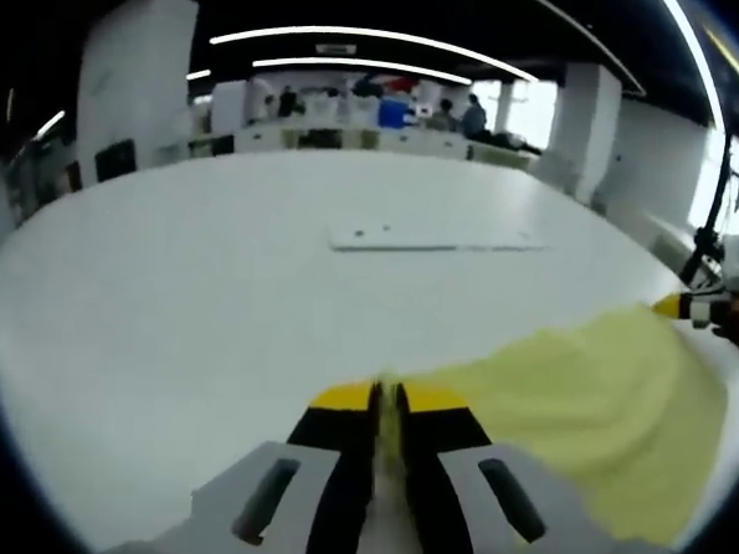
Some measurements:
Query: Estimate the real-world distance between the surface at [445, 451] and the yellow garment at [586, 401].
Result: Around 12.8 cm
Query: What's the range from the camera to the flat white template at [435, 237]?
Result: Around 28.3 cm
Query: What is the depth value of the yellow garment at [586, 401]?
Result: Around 11.1 cm
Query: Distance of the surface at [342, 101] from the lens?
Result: Around 180.3 cm
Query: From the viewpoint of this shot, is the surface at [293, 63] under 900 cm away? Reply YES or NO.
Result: YES
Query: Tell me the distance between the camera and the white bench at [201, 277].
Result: Around 19.8 cm
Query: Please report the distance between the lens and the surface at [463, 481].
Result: Around 4.8 cm
